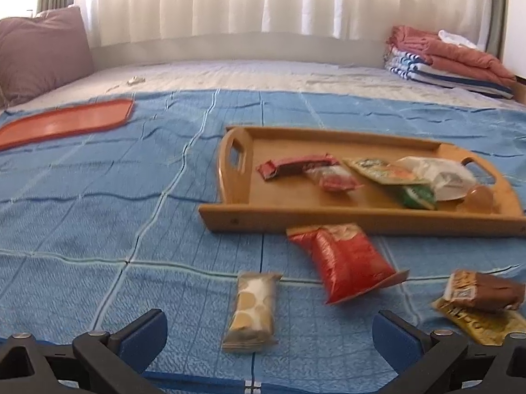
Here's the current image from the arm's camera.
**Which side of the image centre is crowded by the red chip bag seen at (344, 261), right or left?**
right

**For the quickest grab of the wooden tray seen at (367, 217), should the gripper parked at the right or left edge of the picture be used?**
right

